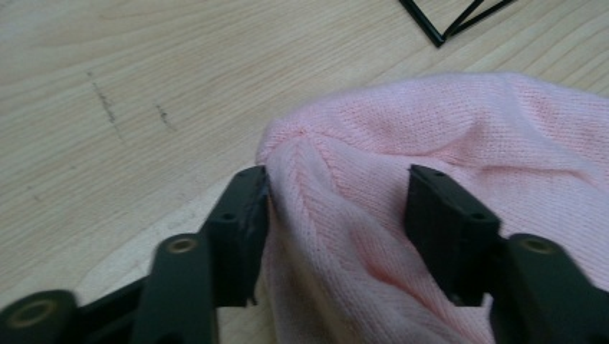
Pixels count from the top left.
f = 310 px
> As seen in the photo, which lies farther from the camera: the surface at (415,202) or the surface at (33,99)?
the surface at (33,99)
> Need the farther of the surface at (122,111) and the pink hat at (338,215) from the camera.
the surface at (122,111)
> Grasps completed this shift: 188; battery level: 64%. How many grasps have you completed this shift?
I have completed 188 grasps this shift.
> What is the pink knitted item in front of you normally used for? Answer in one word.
Warmth
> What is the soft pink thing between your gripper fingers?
It is a piece of knitted fabric that looks like a hat.
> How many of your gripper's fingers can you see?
Two fingers.
